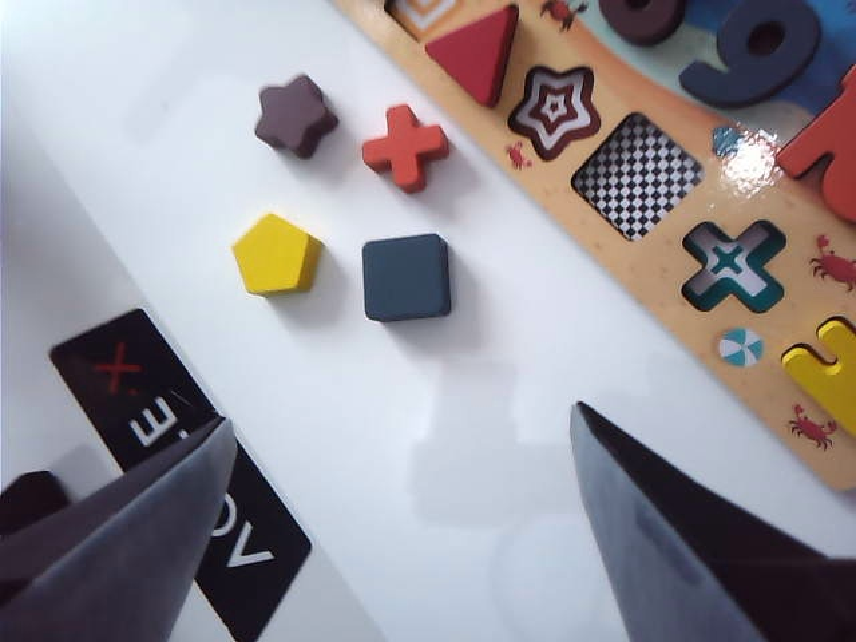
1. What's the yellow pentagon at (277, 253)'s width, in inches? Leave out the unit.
1.5
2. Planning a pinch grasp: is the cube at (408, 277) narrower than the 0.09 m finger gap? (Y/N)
Y
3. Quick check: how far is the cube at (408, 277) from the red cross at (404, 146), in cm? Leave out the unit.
5.7
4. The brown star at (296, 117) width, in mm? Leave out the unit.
35
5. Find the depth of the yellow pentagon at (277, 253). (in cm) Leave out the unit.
26.7
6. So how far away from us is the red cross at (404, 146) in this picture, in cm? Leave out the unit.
25.9
